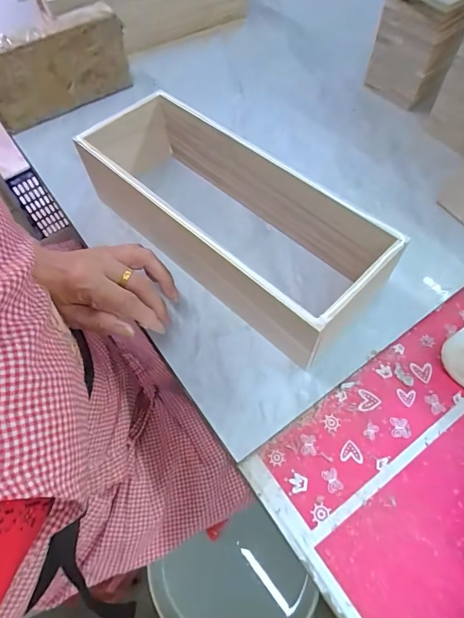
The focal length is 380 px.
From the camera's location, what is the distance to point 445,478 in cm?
32.7

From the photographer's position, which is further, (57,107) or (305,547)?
(57,107)

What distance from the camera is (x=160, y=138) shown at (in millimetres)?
500

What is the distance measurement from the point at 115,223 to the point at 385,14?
0.445 meters

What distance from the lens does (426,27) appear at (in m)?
0.471

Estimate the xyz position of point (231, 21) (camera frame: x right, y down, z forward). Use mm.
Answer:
(-1, -520, 688)

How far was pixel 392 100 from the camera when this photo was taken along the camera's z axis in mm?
560

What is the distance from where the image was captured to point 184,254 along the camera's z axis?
0.404 metres

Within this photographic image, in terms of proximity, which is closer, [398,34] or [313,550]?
[313,550]

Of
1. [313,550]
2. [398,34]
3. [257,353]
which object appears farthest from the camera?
[398,34]

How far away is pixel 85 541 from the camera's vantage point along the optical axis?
349 millimetres

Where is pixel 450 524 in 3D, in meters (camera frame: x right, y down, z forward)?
(0.179, 0.177, 0.309)

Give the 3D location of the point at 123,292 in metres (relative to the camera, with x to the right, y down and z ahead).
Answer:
(-0.098, -0.015, 0.341)

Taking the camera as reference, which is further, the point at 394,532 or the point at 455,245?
the point at 455,245

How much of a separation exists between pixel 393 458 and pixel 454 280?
21.7 centimetres

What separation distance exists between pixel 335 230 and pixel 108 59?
437 mm

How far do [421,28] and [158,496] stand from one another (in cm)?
62.8

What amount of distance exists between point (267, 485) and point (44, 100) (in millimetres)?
573

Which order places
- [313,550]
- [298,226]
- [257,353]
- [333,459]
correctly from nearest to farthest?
[313,550] → [333,459] → [257,353] → [298,226]

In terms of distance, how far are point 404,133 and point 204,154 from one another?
28.2cm

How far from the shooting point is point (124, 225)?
1.539 feet

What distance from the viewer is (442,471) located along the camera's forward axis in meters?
0.330

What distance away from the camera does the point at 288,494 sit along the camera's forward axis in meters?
0.321
